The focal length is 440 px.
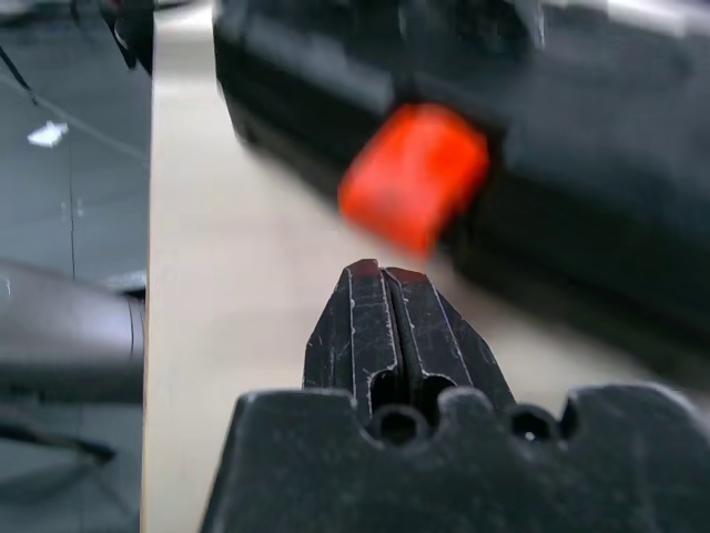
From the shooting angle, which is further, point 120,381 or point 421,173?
point 120,381

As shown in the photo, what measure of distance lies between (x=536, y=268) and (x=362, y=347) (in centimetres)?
10.4

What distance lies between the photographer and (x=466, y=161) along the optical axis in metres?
0.14

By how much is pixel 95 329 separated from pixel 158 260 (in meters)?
0.21

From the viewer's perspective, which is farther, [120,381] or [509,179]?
[120,381]

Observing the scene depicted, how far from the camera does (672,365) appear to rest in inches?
5.69

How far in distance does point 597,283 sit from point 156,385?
0.15 m

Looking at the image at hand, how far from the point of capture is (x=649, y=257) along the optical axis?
0.12m

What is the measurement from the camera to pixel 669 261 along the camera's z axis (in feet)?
0.40

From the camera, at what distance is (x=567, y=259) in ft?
0.47

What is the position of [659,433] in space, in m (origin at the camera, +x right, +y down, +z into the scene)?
(0.038, 0.021, 0.054)

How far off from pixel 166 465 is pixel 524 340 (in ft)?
0.41

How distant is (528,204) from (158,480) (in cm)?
13.9

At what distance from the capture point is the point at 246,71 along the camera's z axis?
18.7 cm

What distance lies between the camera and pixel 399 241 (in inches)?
5.23

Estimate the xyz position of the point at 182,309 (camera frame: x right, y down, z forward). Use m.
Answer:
(-0.062, 0.016, 0.161)

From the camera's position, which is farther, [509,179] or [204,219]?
[204,219]

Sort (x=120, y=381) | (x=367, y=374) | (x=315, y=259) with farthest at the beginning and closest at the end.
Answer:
(x=120, y=381) > (x=315, y=259) > (x=367, y=374)

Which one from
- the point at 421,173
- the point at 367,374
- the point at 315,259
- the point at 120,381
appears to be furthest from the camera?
the point at 120,381

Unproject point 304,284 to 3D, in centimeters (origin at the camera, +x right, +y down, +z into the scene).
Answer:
(-1.8, 0.7, 16.8)

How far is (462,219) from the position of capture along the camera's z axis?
158mm

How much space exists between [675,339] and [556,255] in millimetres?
43

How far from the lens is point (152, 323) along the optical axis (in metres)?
0.16
